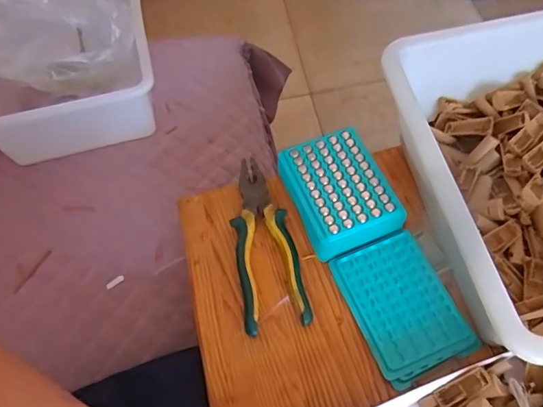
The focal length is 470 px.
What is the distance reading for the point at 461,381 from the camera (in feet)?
1.298

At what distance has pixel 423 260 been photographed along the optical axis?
470 millimetres

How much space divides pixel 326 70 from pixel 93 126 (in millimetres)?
903

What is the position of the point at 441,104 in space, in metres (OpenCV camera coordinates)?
(0.195, -0.113, 0.526)

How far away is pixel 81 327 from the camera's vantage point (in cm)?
56.3

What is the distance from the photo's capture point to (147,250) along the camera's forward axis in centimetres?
62.3

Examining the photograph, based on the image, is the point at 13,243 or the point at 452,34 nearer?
the point at 452,34

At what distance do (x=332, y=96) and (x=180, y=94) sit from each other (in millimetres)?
742

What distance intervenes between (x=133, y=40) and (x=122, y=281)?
1.108 ft

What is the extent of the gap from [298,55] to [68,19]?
0.949 metres

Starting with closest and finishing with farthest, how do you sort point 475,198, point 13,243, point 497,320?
point 497,320 → point 475,198 → point 13,243

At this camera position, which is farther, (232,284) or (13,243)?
(13,243)

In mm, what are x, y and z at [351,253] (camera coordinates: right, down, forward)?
(84, 52, 485)

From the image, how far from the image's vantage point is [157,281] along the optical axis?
58.6cm

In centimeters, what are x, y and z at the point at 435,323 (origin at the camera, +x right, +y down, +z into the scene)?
(15.6, 11.3, 43.6)

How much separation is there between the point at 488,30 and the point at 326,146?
0.673ft

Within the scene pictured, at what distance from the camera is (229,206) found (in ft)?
1.745

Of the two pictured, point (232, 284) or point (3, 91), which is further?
point (3, 91)

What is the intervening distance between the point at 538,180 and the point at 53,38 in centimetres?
66.0

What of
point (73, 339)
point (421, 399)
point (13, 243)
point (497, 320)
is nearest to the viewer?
point (497, 320)

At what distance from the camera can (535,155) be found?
46.8cm

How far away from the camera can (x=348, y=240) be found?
1.554 ft

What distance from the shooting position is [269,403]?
430mm
